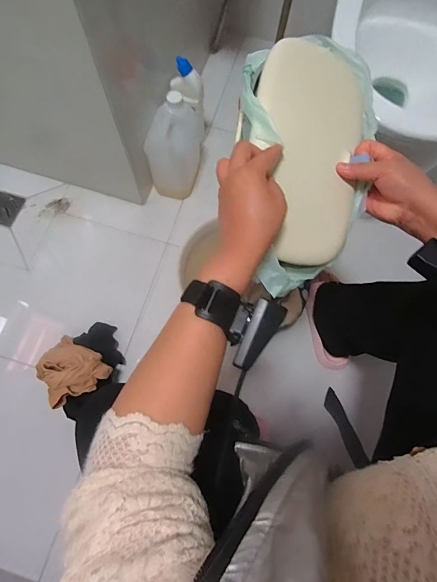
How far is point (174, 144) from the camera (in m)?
0.821
